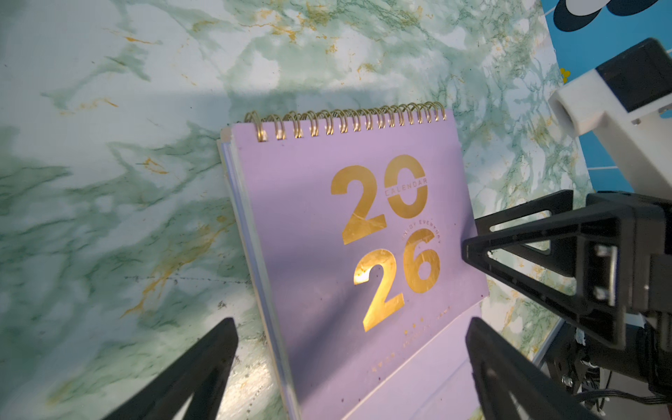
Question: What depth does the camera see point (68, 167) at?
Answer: about 12.2 cm

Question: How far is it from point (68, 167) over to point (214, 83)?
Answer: about 8.7 cm

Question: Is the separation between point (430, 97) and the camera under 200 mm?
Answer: no

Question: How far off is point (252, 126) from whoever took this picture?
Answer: about 10.1 cm

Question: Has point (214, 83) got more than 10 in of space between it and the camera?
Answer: no

